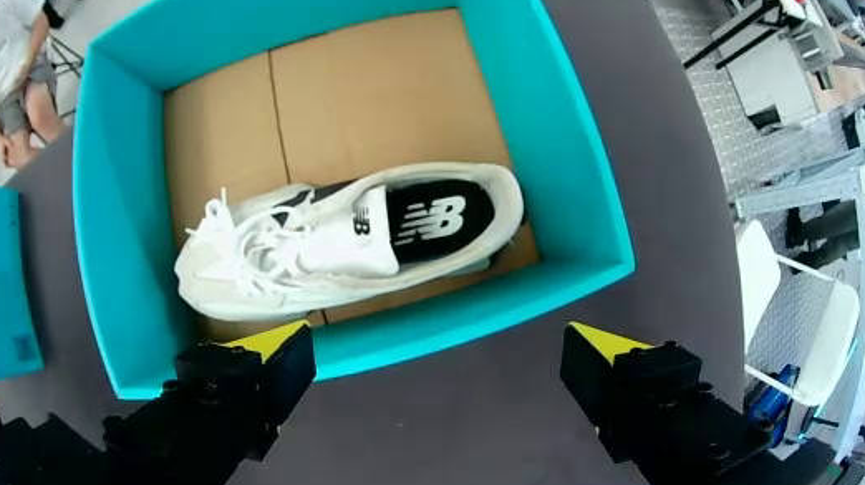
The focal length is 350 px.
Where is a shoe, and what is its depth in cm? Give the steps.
Pixel: (304, 249)
Edge pixels: (341, 184), (357, 299)
Span in the image = √((357 - 341)² + (299 - 184)²) = 116 px
True span ≈ 7.2 cm
Distance from the camera = focal length × true span / span in the image = 350 × 7.2 / 116 = 21.7 cm
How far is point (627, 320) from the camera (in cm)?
33.0
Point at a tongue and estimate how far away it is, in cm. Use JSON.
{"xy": [347, 242], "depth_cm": 20.3}
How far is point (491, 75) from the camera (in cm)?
31.8
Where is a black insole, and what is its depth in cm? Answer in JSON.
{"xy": [436, 217], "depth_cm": 27.2}
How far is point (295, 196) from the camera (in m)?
0.23
